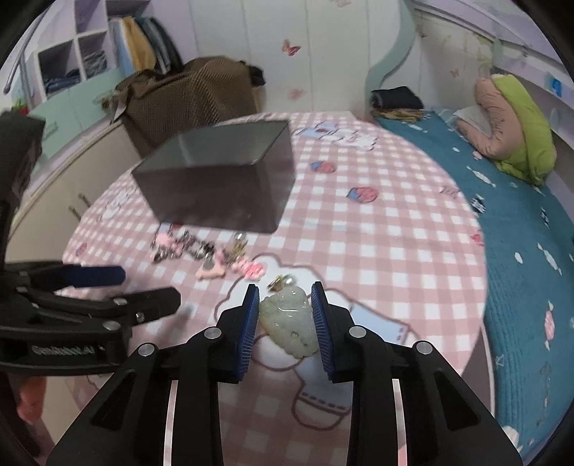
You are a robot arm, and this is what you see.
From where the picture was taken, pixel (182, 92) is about 26 inches away.
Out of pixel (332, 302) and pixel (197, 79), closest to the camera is pixel (332, 302).
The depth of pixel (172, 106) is 28 inches.
